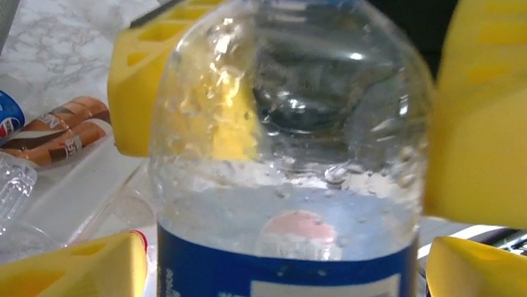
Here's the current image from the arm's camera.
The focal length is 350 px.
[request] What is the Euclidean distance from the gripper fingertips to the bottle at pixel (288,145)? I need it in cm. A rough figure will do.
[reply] 4cm.
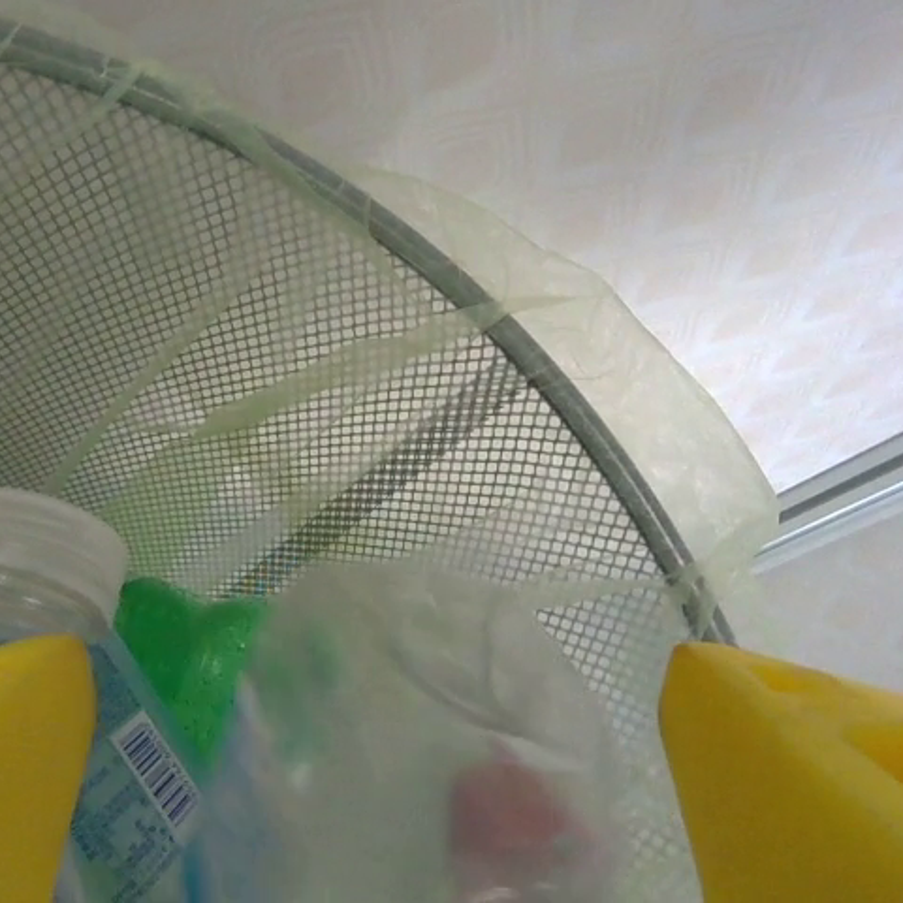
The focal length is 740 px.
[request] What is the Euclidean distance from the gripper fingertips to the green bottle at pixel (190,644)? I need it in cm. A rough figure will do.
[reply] 14cm.
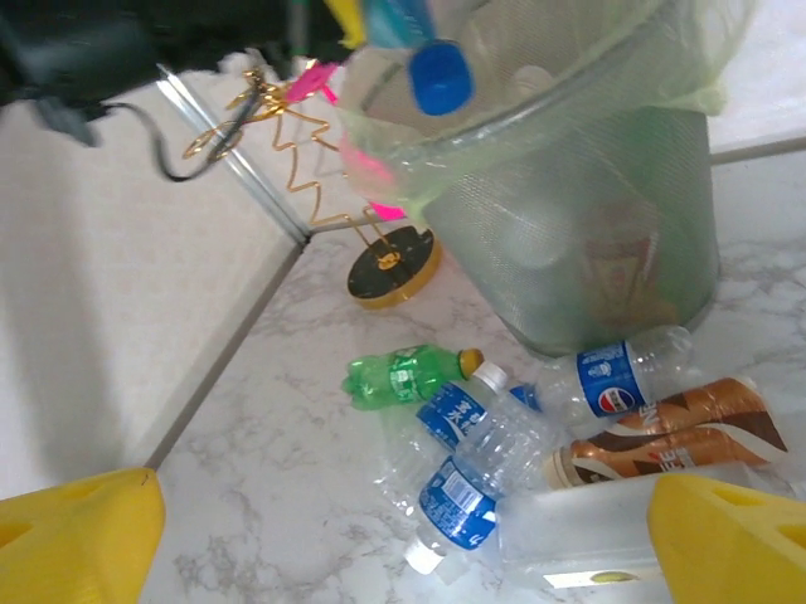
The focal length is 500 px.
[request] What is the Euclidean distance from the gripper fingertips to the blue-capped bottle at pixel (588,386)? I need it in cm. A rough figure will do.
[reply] 34cm.
